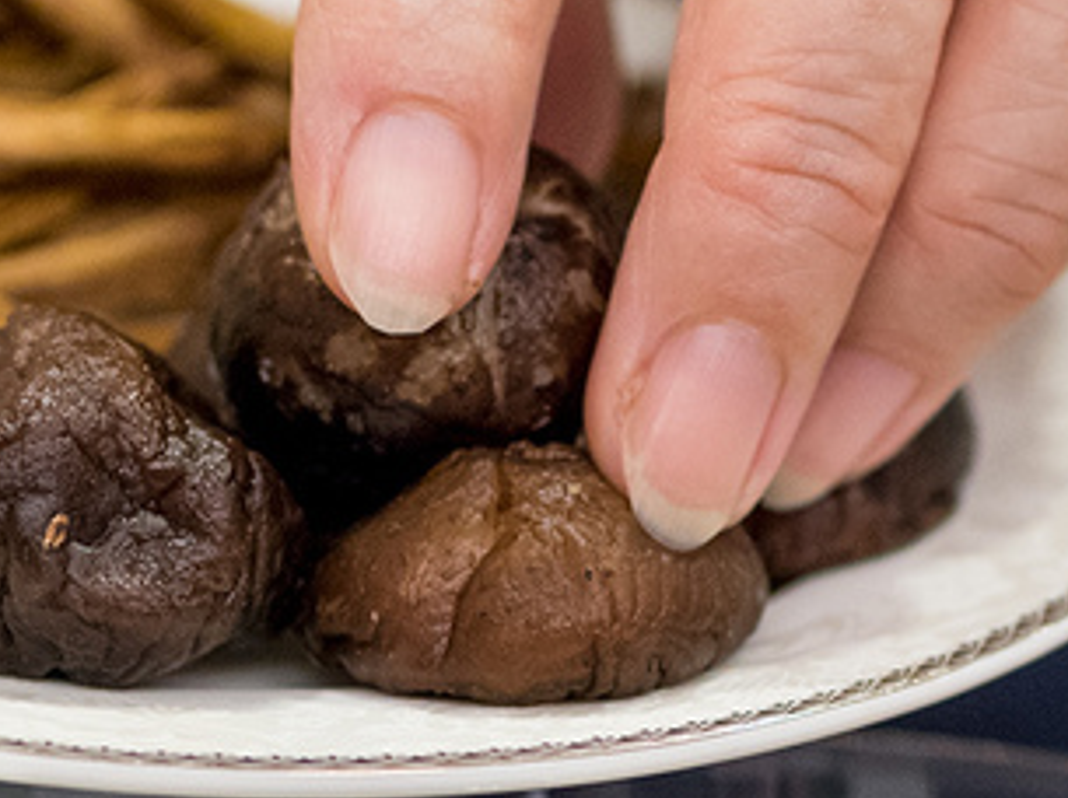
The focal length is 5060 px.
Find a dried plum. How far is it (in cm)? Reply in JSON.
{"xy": [526, 589], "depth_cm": 30.4}
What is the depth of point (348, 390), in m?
0.32
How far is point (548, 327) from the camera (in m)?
0.32
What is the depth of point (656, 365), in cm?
31.5
